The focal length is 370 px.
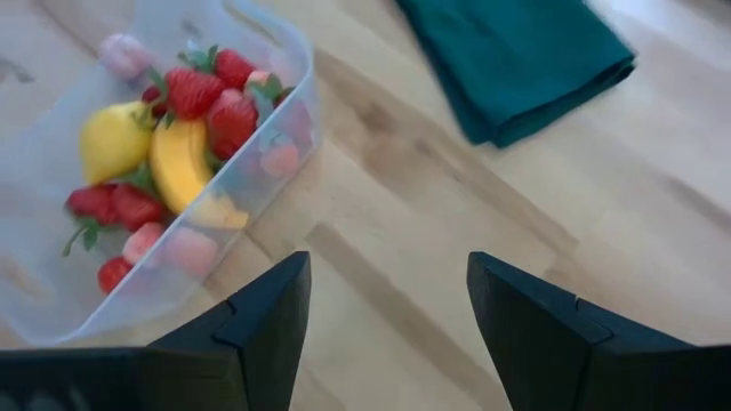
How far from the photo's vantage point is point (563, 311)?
0.070m

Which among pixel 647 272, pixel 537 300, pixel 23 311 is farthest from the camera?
pixel 647 272

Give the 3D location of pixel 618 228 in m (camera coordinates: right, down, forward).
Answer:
(0.163, 0.015, 0.236)

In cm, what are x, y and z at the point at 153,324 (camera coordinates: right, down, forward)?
(-14.0, 7.9, 24.5)

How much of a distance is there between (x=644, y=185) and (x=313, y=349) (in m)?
0.240

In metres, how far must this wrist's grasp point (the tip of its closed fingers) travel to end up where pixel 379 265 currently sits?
0.135

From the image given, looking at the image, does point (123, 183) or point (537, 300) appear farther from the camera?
point (123, 183)

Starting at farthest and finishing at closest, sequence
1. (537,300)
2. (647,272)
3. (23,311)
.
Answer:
(647,272), (23,311), (537,300)

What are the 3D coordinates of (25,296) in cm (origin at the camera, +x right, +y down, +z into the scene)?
(-23.6, 6.3, 25.7)

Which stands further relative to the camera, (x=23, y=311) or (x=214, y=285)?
(x=214, y=285)

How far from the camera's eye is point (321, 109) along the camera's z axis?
0.276m

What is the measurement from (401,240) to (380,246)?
1.4 cm

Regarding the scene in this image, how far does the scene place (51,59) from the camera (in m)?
0.310

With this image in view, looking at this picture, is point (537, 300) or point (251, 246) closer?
point (537, 300)

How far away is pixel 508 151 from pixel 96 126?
0.275 m

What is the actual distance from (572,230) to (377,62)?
7.16 inches

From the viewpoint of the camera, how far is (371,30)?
0.955 ft

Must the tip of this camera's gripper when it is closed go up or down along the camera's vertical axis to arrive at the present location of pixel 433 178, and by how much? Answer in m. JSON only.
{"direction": "up", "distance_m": 0.037}

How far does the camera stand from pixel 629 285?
0.744 ft

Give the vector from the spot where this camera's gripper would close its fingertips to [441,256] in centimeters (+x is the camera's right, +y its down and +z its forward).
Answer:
(3.9, 1.4, 13.2)

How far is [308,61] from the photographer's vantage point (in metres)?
0.195

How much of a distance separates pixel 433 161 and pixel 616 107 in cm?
13.3

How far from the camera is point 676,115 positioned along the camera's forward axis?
0.828 ft

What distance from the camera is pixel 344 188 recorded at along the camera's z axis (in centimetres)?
25.9

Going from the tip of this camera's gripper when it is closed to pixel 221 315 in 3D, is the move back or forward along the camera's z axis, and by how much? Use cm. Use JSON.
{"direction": "back", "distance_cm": 4.2}

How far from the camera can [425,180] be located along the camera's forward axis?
25.5 cm

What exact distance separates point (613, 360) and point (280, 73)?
283mm
